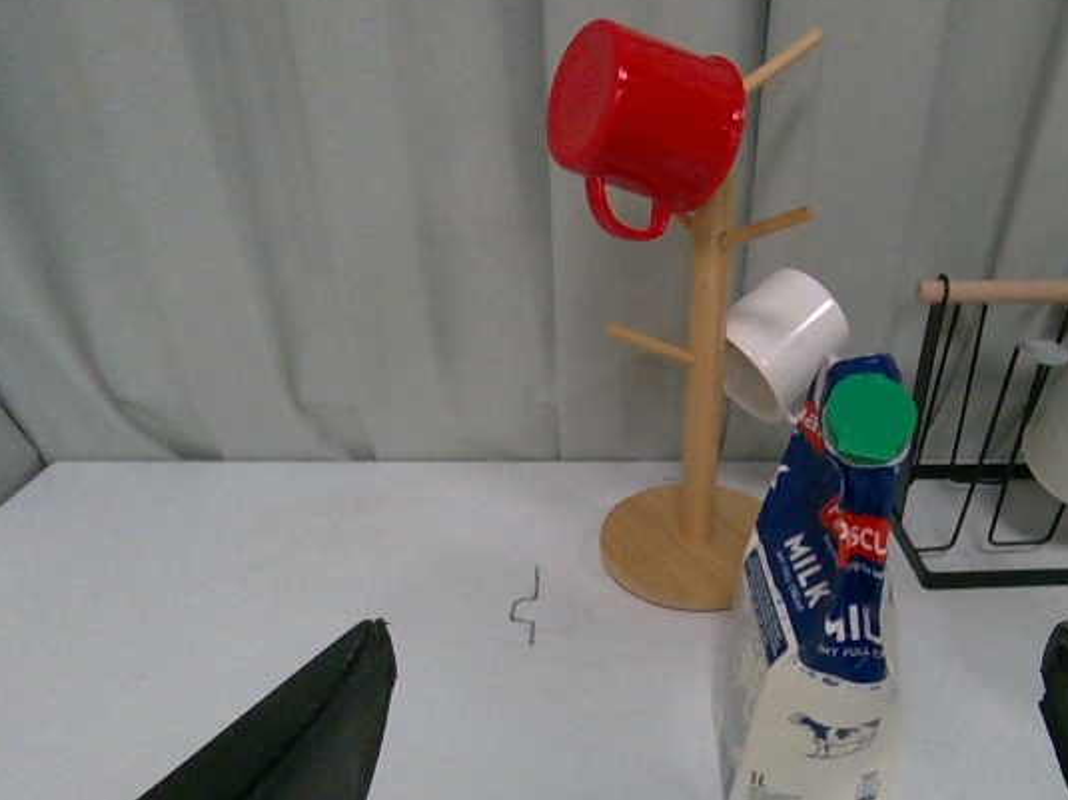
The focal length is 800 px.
<question>Measure the width of the cup at (645, 114) from the image. (in centimetres) No need to be exact. Leave out the unit.</question>
<answer>9</answer>
<question>The green cap: how wide in centimetres? No need to be exact. Leave out the unit.</question>
<answer>3</answer>
<question>The cup at (645, 114) and the green cap: which one is nearer to the camera?</question>
<answer>green cap</answer>
<question>how far away is the green cap at (873, 413) from the small white mug at (787, 324)
(in centimetres) No need to be exact. Leave out the unit.</question>
<answer>20</answer>
